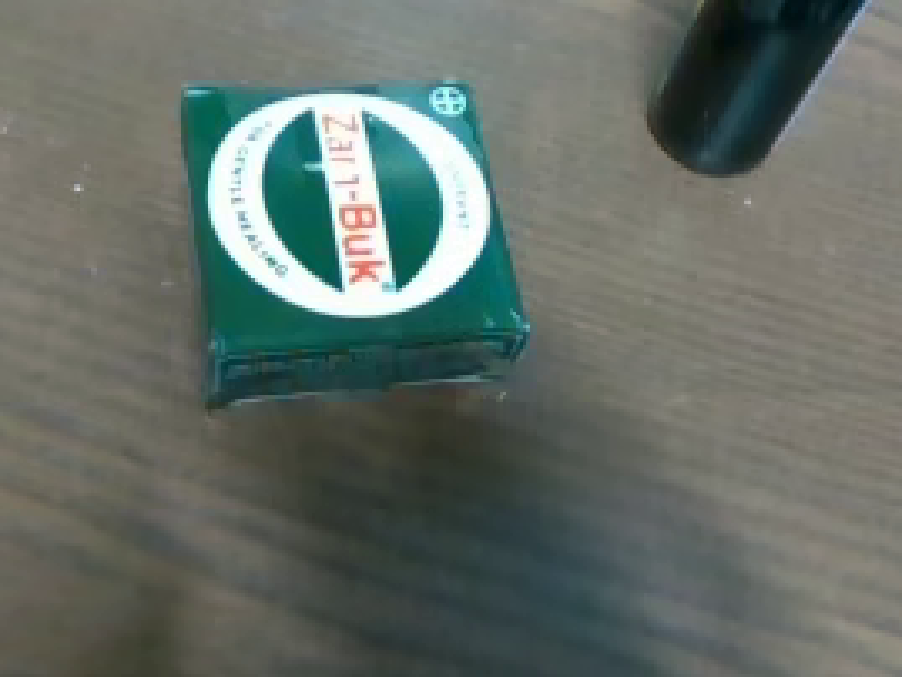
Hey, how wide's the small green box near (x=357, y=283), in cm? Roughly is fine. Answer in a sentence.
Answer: The small green box near (x=357, y=283) is approximately 6 centimetres in width.
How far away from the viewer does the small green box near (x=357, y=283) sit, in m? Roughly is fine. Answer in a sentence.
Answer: Seen from the camera, the small green box near (x=357, y=283) lies at a depth of 0.21 metres.
